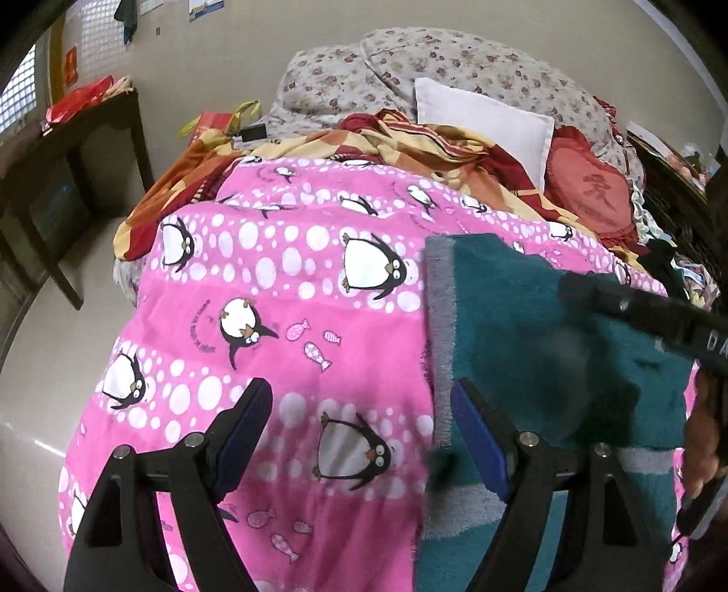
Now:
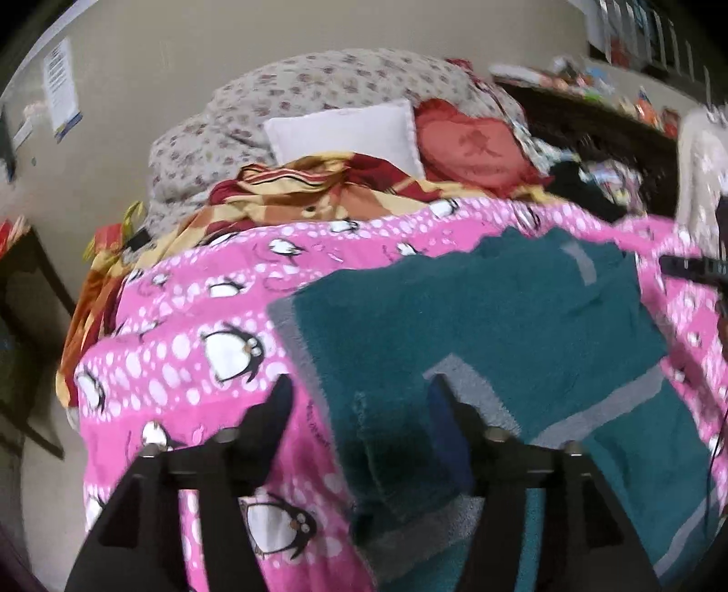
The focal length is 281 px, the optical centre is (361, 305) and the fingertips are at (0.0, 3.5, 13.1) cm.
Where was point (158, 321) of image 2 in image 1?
[282, 206]
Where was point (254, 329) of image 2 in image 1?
[402, 253]
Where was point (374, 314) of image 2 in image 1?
[512, 283]
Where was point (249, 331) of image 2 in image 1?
[397, 253]
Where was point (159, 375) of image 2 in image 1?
[277, 256]
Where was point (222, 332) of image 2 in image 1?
[369, 242]
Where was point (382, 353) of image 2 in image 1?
[508, 319]
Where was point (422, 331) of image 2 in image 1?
[541, 316]
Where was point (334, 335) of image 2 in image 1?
[480, 291]
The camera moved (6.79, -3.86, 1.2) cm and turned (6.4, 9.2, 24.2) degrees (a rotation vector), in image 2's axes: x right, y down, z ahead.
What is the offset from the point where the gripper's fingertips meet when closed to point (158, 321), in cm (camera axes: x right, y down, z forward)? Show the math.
Match in image 1: (282, 206)
Lens distortion: too large to triangulate
Depth by eye ≈ 24.9 cm
Right of the camera ≈ -22.4 cm
Down from the camera ≈ 1.7 cm
From the fingertips = (right, down, depth) − fingertips = (-22.4, 1.7, 24.9) − (0.0, 3.5, 13.1) = (-22.4, -1.8, 11.8) cm
Is that point where the fingertips would close? no
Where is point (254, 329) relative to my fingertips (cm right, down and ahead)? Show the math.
Match in image 1: (402, 253)
Lens distortion: too large to triangulate
Depth by eye ≈ 21.0 cm
Right of the camera ≈ -8.5 cm
Down from the camera ≈ 1.9 cm
From the fingertips = (right, down, depth) − fingertips = (-8.5, 1.9, 21.0) − (0.0, 3.5, 13.1) = (-8.5, -1.6, 7.9) cm
Is that point where the fingertips would close? no
